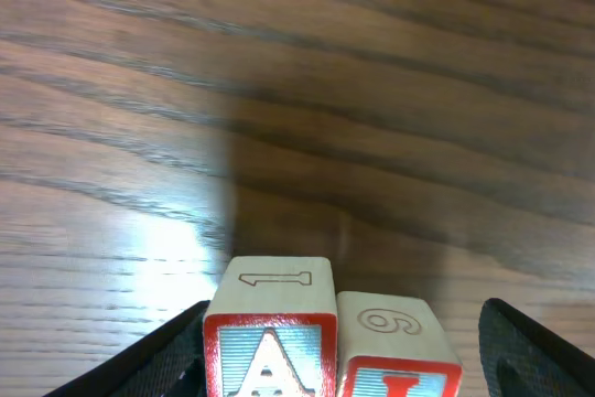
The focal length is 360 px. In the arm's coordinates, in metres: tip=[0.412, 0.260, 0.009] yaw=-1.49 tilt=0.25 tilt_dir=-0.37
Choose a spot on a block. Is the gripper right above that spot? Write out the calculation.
Block: pixel (271, 340)
Going straight down, the gripper lands at: (344, 328)
Error right in the image ≈ -0.017 m
Error up in the image ≈ 0.007 m (as if seen from straight overhead; perspective puts the point's pixel below the landing spot)
Image right, in the arm's axes = (cos(yaw), sin(yaw)) = (cos(-1.49), sin(-1.49)) = (0.081, -0.997)
Image up, in the arm's axes = (-sin(yaw), cos(yaw)) = (0.997, 0.081)
Move = error right × image right + error up × image up = -0.017 × (0.081, -0.997) + 0.007 × (0.997, 0.081) = (0.006, 0.018) m
Target = tip + move = (0.412, 0.260) + (0.006, 0.018) = (0.418, 0.278) m
Length of the move = √(0.006² + 0.018²) = 0.019 m
Lined up (within 0.02 m)? 0.019 < 0.02, so yes
